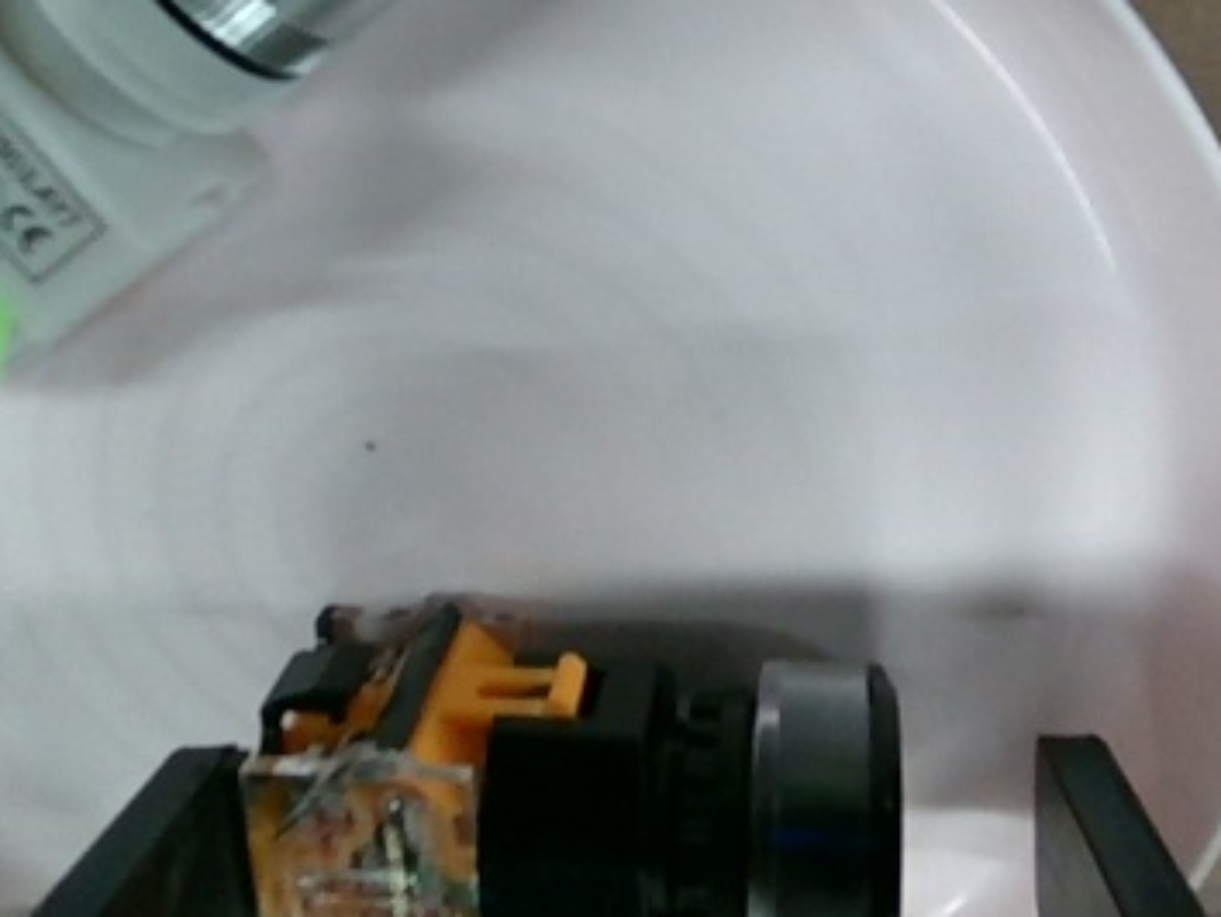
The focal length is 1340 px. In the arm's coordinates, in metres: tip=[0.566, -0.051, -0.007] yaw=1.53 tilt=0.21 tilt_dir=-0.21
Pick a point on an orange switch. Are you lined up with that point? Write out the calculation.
Orange switch: pixel (588, 842)
Spot straight below the gripper: (640, 763)
Error right in the image ≈ -0.002 m
Error up in the image ≈ 0.012 m (as if seen from straight overhead; perspective puts the point's pixel below the landing spot)
Image right, in the arm's axes = (cos(yaw), sin(yaw)) = (cos(1.53), sin(1.53)) = (0.041, 0.999)
Image up, in the arm's axes = (-sin(yaw), cos(yaw)) = (-0.999, 0.041)
Move = error right × image right + error up × image up = -0.002 × (0.041, 0.999) + 0.012 × (-0.999, 0.041) = (-0.012, -0.002) m
Goal = tip + move = (0.566, -0.051) + (-0.012, -0.002) = (0.554, -0.053) m
Length of the move = √((-0.012)² + (-0.002)²) = 0.012 m
Lined up (within 0.02 m)? 0.012 < 0.02, so yes
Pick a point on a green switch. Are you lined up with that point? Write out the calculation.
Green switch: pixel (70, 101)
Spot straight below the gripper: (640, 763)
Error right in the image ≈ -0.042 m
Error up in the image ≈ 0.087 m
Image right, in the arm's axes = (cos(yaw), sin(yaw)) = (cos(1.53), sin(1.53)) = (0.041, 0.999)
Image up, in the arm's axes = (-sin(yaw), cos(yaw)) = (-0.999, 0.041)
Move = error right × image right + error up × image up = -0.042 × (0.041, 0.999) + 0.087 × (-0.999, 0.041) = (-0.089, -0.038) m
Goal = tip + move = (0.566, -0.051) + (-0.089, -0.038) = (0.477, -0.089) m
Length of the move = √((-0.089)² + (-0.038)²) = 0.097 m
Lined up (within 0.02 m)? 0.097 ≥ 0.02, so no
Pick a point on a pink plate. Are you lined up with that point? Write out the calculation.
Pink plate: pixel (1139, 346)
Spot straight below the gripper: (640, 763)
Error right in the image ≈ 0.055 m
Error up in the image ≈ 0.056 m
Image right, in the arm's axes = (cos(yaw), sin(yaw)) = (cos(1.53), sin(1.53)) = (0.041, 0.999)
Image up, in the arm's axes = (-sin(yaw), cos(yaw)) = (-0.999, 0.041)
Move = error right × image right + error up × image up = 0.055 × (0.041, 0.999) + 0.056 × (-0.999, 0.041) = (-0.054, 0.057) m
Goal = tip + move = (0.566, -0.051) + (-0.054, 0.057) = (0.512, 0.006) m
Length of the move = √((-0.054)² + 0.057²) = 0.079 m
Lined up (within 0.02 m)? 0.079 ≥ 0.02, so no
